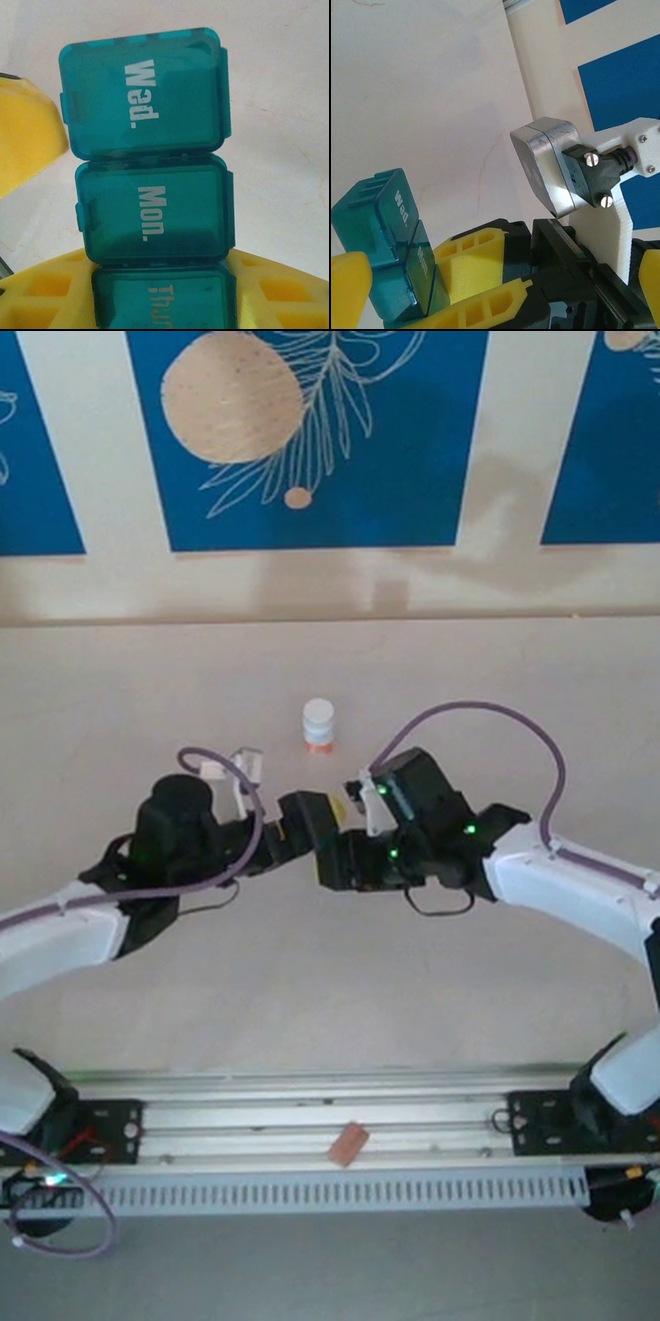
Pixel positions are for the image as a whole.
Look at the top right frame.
depth of the point at x=395, y=306
Report lengths in millimeters.
Answer:
About 106 mm
depth of the point at x=436, y=304
Report lengths in millimeters.
Answer:
About 127 mm
depth of the point at x=552, y=87
Report lengths in millimeters.
Answer:
About 692 mm
depth of the containers at pixel x=383, y=226
Report lengths in millimeters.
Answer:
About 96 mm
depth of the point at x=636, y=245
Report lengths in millimeters.
Answer:
About 154 mm
depth of the point at x=534, y=308
Report lengths in millimeters.
Answer:
About 103 mm
Along the viewing direction, how far away is the point at x=419, y=256? Report lengths in millimeters.
Answer:
About 122 mm
